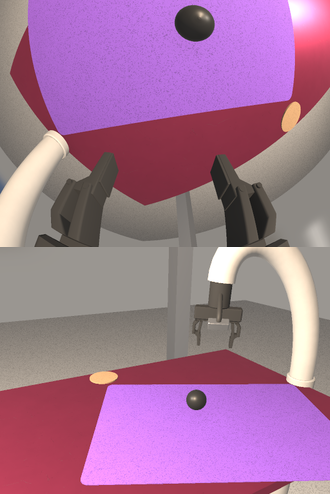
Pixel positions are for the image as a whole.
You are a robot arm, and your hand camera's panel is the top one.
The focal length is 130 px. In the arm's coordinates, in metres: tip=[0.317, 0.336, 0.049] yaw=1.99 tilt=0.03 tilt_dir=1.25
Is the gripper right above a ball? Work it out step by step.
Ball: at (194, 23)
Going straight down, the gripper lands at: (164, 104)
Offset right in the image ≈ 0.035 m
Offset up in the image ≈ 0.130 m
Image right, in the arm's axes = (cos(yaw), sin(yaw)) = (cos(1.99), sin(1.99)) = (-0.407, 0.913)
Image up, in the arm's axes = (-sin(yaw), cos(yaw)) = (-0.913, -0.407)
Move = offset right × image right + offset up × image up = 0.035 × (-0.407, 0.913) + 0.130 × (-0.913, -0.407) = (-0.133, -0.021) m
Goal = tip + move = (0.317, 0.336) + (-0.133, -0.021) = (0.184, 0.315) m
Distance to move = √((-0.133)² + (-0.021)²) = 0.135 m
Lined up (within 0.02 m)? 0.135 ≥ 0.02, so no
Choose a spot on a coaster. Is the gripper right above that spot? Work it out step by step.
Coaster: at (290, 117)
Going straight down, the gripper lands at: (164, 104)
Offset right in the image ≈ 0.355 m
Offset up in the image ≈ -0.014 m
Image right, in the arm's axes = (cos(yaw), sin(yaw)) = (cos(1.99), sin(1.99)) = (-0.407, 0.913)
Image up, in the arm's axes = (-sin(yaw), cos(yaw)) = (-0.913, -0.407)
Move = offset right × image right + offset up × image up = 0.355 × (-0.407, 0.913) + (-0.014) × (-0.913, -0.407) = (-0.132, 0.330) m
Goal = tip + move = (0.317, 0.336) + (-0.132, 0.330) = (0.185, 0.666) m
Distance to move = √((-0.132)² + 0.330²) = 0.355 m
Lined up (within 0.02 m)? 0.355 ≥ 0.02, so no
